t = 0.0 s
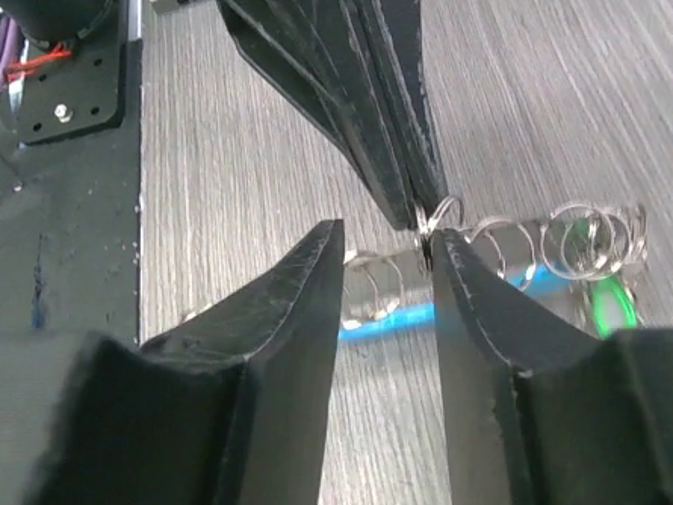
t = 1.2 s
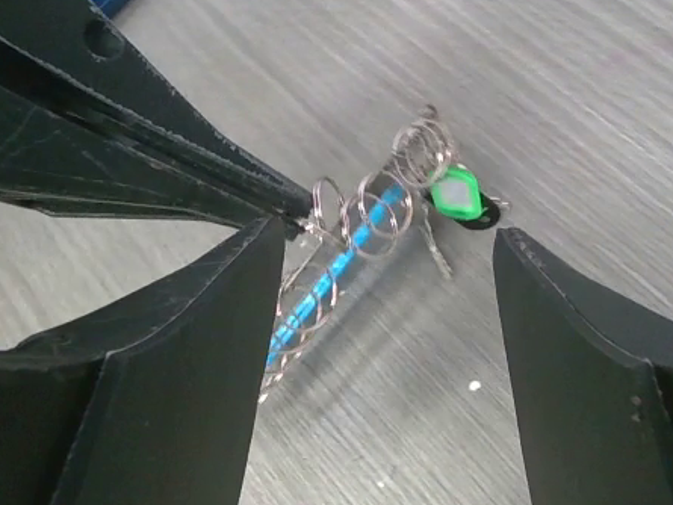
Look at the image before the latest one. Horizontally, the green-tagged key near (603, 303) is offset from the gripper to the right.
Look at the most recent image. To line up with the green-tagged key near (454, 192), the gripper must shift right.
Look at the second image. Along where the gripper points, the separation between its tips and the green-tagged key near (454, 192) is 2.7 inches.
